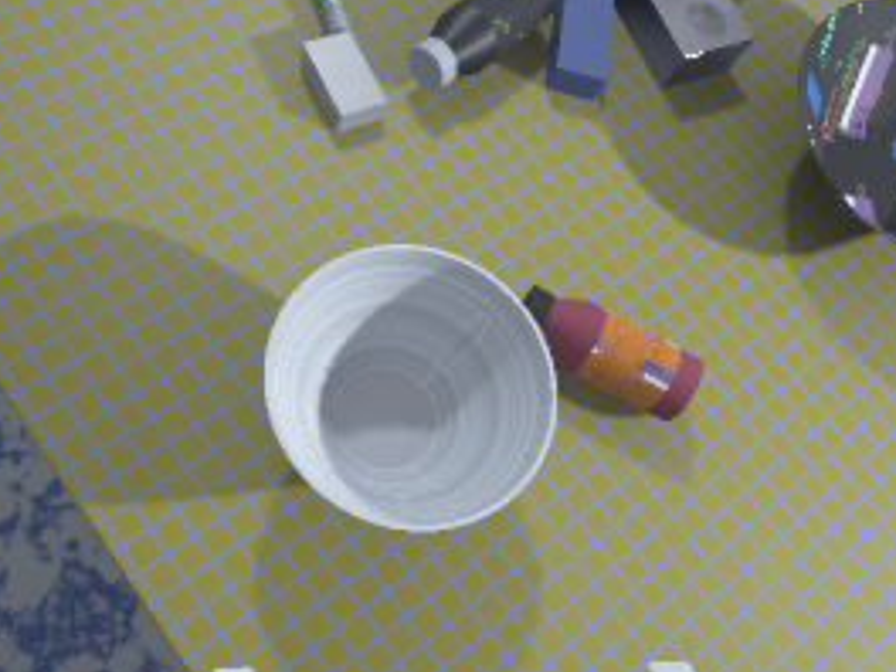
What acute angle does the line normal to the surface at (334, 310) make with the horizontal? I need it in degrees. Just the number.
30
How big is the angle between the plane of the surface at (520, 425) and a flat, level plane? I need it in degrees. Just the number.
63
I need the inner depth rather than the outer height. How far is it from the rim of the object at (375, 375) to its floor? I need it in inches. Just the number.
3
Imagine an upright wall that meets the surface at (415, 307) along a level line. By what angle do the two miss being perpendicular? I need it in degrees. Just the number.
58
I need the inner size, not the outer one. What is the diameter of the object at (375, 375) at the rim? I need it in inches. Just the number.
6
